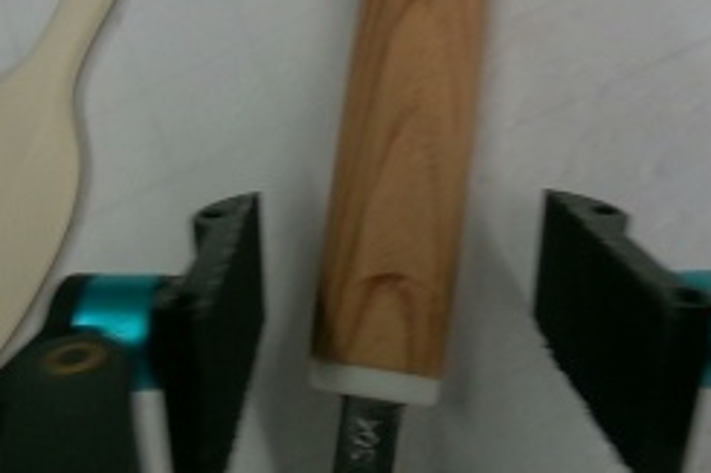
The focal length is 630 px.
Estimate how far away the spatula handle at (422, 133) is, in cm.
10.4
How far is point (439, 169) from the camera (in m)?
0.098
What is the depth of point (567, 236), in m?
0.083
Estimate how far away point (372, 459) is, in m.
0.092
